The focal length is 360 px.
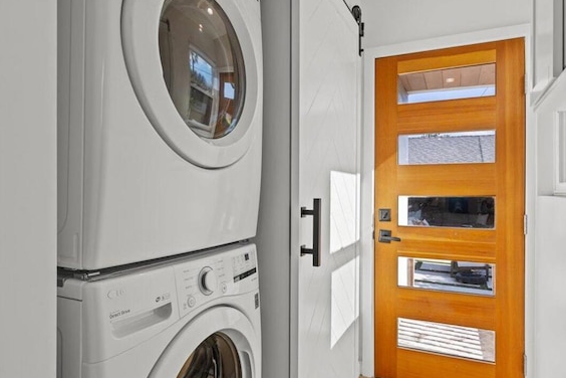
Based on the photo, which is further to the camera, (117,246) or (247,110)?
(247,110)

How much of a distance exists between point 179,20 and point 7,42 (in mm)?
526

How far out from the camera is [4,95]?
372 mm

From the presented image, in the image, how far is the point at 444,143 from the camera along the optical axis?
2.22 metres

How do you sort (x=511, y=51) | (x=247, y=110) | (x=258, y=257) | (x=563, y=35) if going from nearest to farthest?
(x=563, y=35) < (x=247, y=110) < (x=258, y=257) < (x=511, y=51)

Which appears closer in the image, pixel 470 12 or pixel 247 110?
pixel 247 110

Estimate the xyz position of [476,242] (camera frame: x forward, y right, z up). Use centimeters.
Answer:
(214, 116, -32)

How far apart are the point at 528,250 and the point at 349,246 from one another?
3.28 feet

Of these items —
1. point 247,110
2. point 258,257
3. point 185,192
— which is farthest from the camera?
point 258,257

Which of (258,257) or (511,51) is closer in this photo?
(258,257)

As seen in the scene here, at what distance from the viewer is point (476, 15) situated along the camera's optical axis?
7.10 ft

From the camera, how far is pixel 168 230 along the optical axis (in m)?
0.77

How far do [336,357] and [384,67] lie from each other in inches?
70.8

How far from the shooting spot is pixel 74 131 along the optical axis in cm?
64

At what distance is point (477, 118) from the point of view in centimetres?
214

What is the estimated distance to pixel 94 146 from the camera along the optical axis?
63 cm

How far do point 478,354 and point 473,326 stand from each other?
17 cm

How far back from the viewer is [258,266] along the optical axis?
4.19 ft

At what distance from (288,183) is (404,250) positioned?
4.55 feet

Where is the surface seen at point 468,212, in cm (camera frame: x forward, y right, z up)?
(216, 113, -14)

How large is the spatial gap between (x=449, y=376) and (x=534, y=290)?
75 centimetres

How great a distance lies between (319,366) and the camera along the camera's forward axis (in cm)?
154

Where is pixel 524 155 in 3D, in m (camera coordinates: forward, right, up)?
(2.03, 1.38, 0.19)
